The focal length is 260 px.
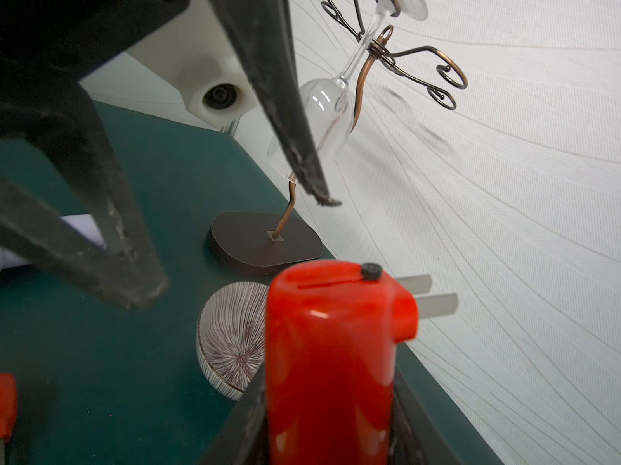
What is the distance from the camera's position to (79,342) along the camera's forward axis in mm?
234

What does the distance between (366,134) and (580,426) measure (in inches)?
20.39

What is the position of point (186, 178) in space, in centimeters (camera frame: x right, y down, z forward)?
(-23.0, -9.6, 50.1)

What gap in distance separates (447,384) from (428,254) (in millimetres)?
209

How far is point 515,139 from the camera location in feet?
1.169

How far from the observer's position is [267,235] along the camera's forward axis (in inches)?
18.28

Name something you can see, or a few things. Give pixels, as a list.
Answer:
- hanging wine glass [326, 108]

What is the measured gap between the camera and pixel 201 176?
0.531 meters

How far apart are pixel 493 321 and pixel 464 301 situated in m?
0.047

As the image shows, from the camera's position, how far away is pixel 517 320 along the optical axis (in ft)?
1.237

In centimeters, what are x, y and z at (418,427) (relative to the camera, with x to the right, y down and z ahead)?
(2.8, 4.6, 6.6)

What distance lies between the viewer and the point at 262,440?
7.0 centimetres

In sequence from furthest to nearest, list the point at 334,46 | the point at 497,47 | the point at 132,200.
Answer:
the point at 334,46 > the point at 497,47 > the point at 132,200

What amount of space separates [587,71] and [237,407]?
484mm

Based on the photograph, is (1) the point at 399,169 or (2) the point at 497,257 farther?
(1) the point at 399,169

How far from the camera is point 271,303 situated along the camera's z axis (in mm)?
69

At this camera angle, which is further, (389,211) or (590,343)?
(389,211)

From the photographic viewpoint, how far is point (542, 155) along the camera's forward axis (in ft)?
1.110
